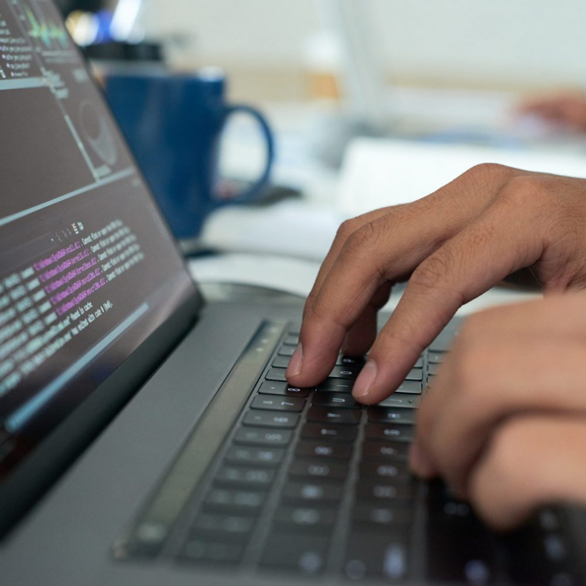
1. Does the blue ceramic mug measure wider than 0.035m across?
yes
